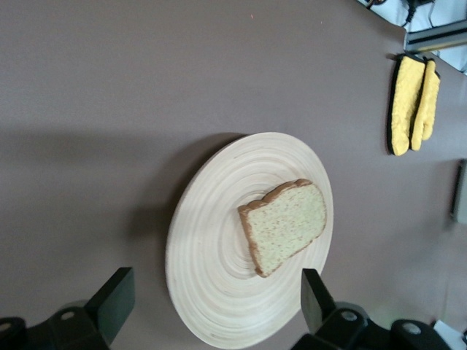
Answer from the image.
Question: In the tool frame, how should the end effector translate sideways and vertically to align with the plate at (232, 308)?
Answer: It's 0.2 in to the right and 5.5 in down.

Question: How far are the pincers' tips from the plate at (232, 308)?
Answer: The gap is 10.2 in.

